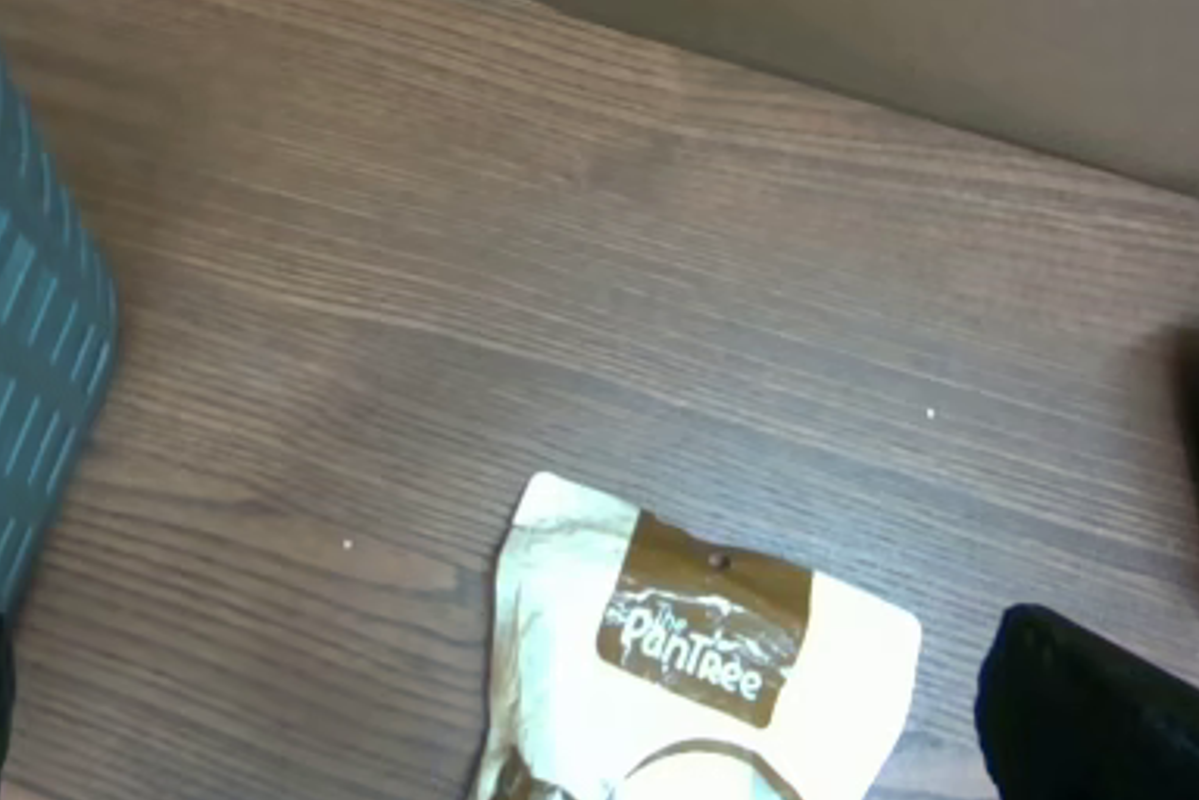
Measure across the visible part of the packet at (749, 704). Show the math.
True size ≈ 14.9 cm
Endpoints: (491, 661), (900, 730)
Apparent size = √((900 - 491)² + (730 - 661)²) = 415 px
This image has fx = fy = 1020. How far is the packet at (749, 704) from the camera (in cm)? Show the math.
Distance from the camera = focal length · true size / apparent size = 1020 · 14.9 / 415 = 36.6 cm
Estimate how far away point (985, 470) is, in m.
0.41
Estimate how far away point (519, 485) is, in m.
0.40
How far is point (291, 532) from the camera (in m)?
0.39
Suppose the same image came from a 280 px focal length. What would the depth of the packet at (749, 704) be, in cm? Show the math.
Distance from the camera = focal length · true size / apparent size = 280 · 14.9 / 415 = 10.1 cm
